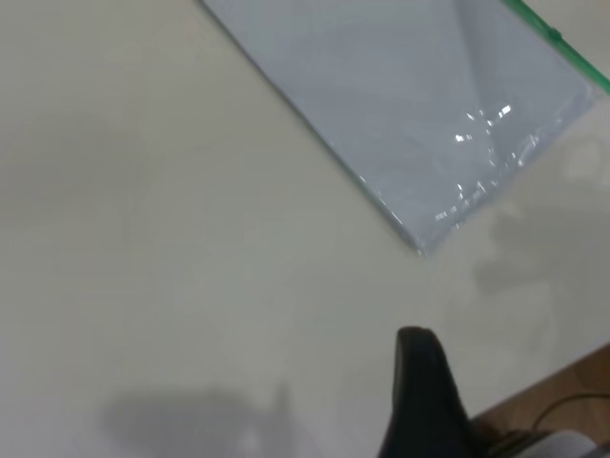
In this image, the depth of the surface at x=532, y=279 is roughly fifty centimetres.
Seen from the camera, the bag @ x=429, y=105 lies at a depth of fifty-two centimetres.
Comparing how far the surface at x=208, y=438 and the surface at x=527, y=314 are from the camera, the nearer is the surface at x=208, y=438.
